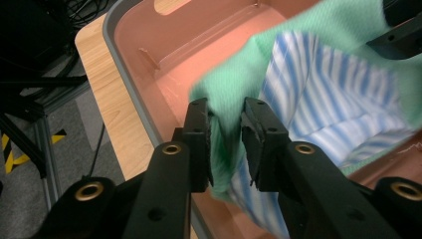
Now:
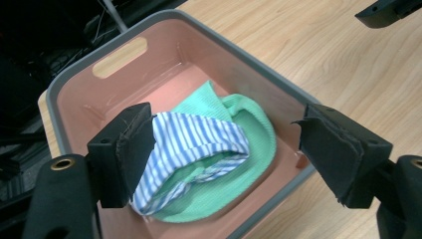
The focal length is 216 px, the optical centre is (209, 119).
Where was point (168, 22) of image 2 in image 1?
out of view
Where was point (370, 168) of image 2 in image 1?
on the gripper
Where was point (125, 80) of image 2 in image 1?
[189, 19]
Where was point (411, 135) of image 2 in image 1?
out of view
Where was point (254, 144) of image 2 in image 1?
hidden
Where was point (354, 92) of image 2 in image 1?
out of view
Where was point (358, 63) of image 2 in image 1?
out of view
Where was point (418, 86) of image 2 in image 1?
out of view
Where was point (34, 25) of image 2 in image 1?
out of view
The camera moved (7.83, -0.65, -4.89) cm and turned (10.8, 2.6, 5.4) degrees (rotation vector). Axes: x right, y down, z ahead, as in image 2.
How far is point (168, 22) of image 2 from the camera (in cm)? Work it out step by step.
Match in image 1: out of view, so can't triangulate
Depth ≈ 29.2 cm
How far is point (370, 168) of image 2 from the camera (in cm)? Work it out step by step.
Match in image 1: it moves with the camera, so can't triangulate
Depth ≈ 6.9 cm
